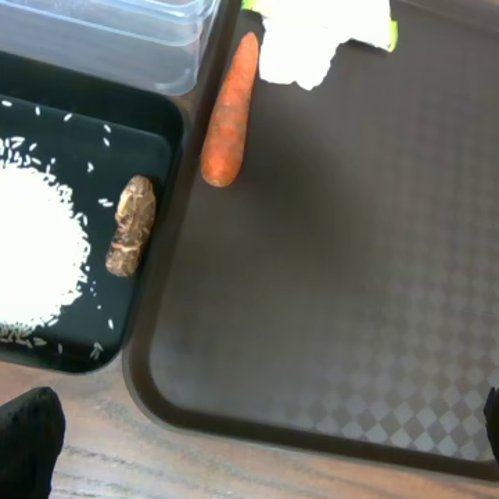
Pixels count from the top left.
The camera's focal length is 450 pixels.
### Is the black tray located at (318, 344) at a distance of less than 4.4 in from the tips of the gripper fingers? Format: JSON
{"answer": false}

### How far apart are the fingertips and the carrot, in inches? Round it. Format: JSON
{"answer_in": 11}

